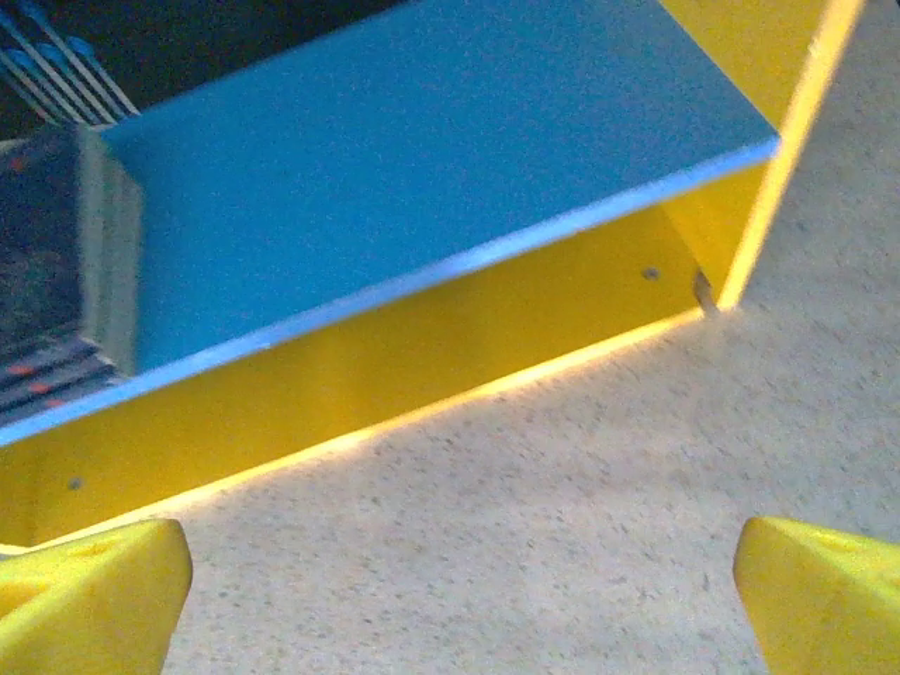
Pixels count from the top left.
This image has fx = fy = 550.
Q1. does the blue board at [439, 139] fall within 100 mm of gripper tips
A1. no

